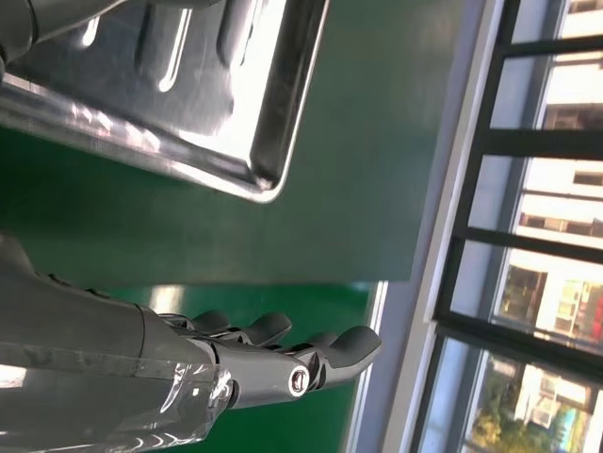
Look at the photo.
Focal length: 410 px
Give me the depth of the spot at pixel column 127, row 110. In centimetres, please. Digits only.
19.5

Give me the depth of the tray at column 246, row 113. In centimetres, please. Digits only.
25.1

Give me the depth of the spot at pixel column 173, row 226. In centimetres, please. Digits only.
32.2

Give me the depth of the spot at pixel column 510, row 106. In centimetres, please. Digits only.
290.7

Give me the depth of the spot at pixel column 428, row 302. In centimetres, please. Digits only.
283.5

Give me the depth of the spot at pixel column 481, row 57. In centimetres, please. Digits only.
274.8

